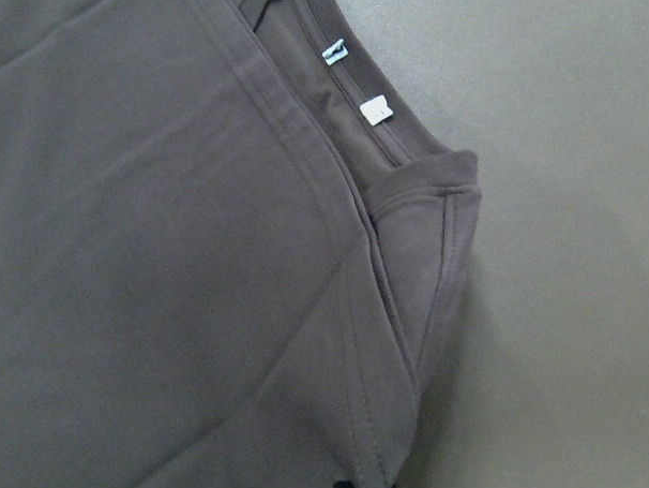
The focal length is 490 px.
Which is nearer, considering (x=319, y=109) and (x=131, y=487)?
(x=131, y=487)

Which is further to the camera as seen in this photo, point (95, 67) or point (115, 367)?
point (95, 67)

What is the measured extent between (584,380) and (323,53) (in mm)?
217

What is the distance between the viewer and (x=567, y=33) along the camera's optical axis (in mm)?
264

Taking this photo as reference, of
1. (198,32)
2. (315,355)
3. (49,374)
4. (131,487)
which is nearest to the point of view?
(315,355)

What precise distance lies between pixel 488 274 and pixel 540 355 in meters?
0.044

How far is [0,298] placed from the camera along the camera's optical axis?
10.81 inches

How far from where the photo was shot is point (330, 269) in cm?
23.3

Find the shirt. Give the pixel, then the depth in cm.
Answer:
(140, 259), 26.5 cm

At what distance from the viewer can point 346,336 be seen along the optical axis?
0.205 meters

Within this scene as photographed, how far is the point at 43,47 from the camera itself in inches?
12.61

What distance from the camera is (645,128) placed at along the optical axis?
0.809 ft

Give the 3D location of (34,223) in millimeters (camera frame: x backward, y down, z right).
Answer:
(-280, -12, -164)

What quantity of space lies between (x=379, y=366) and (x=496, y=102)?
0.522 ft

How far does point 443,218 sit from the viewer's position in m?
0.209

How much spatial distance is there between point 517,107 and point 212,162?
0.166 meters

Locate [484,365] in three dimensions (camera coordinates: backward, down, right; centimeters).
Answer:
(-23.4, 5.7, 7.6)

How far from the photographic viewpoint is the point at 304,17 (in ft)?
0.960

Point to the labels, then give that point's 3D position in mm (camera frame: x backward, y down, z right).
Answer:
[337,54], at (-283, -108, 8)
